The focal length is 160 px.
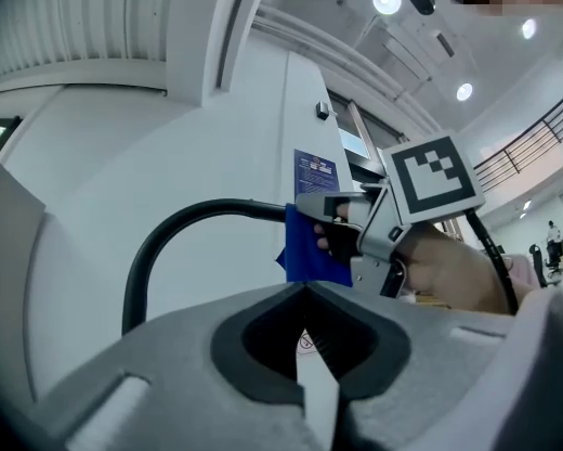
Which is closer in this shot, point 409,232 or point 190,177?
point 409,232

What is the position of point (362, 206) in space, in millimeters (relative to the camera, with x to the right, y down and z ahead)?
(73, -16, 136)

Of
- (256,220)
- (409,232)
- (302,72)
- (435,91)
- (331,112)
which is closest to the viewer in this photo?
(409,232)

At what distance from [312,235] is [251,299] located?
139 mm

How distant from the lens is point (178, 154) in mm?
659

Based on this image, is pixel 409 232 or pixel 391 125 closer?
pixel 409 232

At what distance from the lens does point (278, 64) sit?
1363mm

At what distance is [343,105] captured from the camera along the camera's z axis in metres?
2.490

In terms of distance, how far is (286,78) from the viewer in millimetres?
1262

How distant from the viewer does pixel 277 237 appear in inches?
27.50

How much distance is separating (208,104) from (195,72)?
22.6 centimetres

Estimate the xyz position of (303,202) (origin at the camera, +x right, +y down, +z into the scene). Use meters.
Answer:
(0.026, -0.028, 0.191)

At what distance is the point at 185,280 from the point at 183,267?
4.5cm

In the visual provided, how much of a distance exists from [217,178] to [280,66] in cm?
171.7

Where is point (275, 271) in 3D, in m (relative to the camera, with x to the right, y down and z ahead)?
(-0.025, 0.183, 0.650)

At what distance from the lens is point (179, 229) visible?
6.90 inches

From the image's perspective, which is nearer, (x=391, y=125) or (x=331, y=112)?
(x=331, y=112)

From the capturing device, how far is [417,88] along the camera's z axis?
2.319m

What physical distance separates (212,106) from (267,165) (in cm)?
54.1

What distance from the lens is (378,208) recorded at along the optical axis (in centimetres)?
11.2

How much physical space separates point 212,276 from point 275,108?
1124 mm

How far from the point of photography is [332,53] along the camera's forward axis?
5.891 feet

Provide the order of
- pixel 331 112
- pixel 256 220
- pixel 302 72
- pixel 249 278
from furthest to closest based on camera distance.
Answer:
1. pixel 302 72
2. pixel 331 112
3. pixel 256 220
4. pixel 249 278
